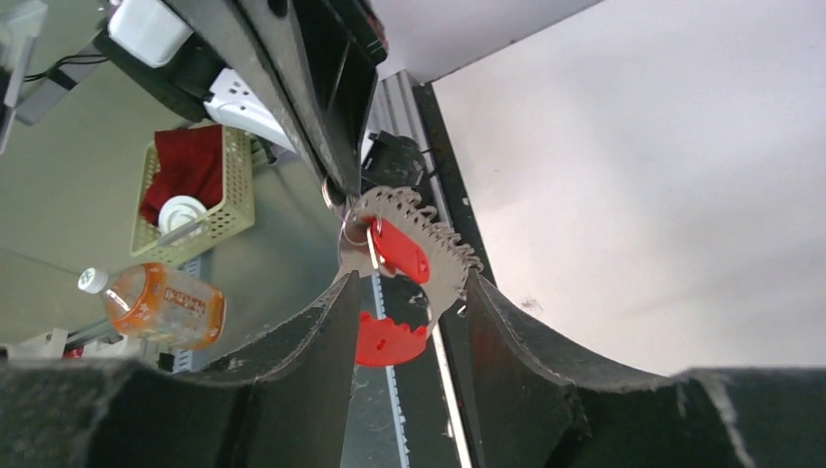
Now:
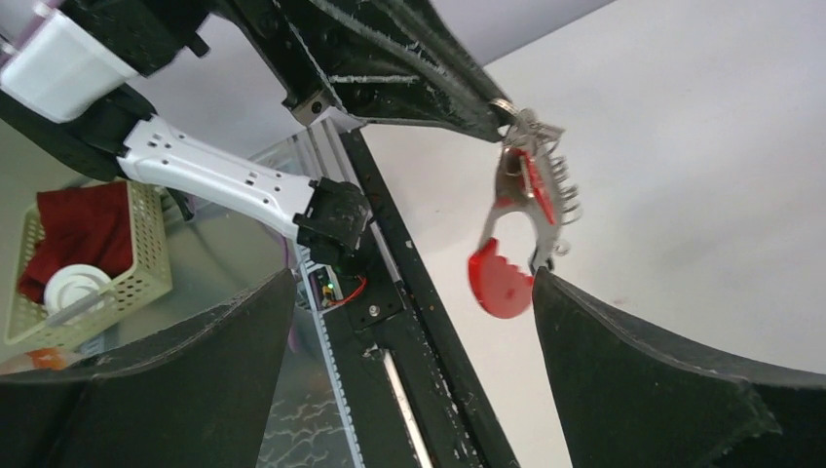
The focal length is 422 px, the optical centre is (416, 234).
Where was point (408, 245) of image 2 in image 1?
[464, 202]
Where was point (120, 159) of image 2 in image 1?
[206, 103]
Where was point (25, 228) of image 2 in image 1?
[147, 161]
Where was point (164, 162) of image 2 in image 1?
[242, 108]
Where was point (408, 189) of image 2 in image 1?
[471, 147]
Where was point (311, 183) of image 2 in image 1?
[370, 136]
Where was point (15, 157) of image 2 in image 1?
[140, 99]
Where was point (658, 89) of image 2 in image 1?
[771, 46]
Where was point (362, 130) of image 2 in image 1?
[434, 84]
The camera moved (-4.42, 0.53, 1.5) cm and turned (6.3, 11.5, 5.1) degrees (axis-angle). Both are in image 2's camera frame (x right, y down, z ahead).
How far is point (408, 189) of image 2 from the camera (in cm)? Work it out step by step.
Same point in image 1: (471, 147)
Lens distortion: small
Without the rotation = (471, 147) rotated by (-6.3, -11.5, -5.1) degrees = (380, 194)
Shift in x = 380 - 408 = -28 px
Pixels from centre = 380 - 416 = -36 px
Depth = (focal length * move right - pixels from centre * move ahead) / shift = (422 * (-4.42) - (-36) * 1.5) / (-28) = (-1865.24 - (-54)) / (-28) = -1811.24 / (-28) = 64.7 cm
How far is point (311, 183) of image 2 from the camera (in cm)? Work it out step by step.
Same point in image 1: (370, 136)
Lens distortion: small
Without the rotation = (370, 136) rotated by (-6.3, -11.5, -5.1) degrees = (276, 189)
Shift in x = 276 - 311 = -35 px
Pixels from centre = 276 - 416 = -140 px
Depth = (focal length * move right - pixels from centre * move ahead) / shift = (422 * (-4.42) - (-140) * 1.5) / (-35) = (-1865.24 - (-210)) / (-35) = -1655.24 / (-35) = 47.3 cm
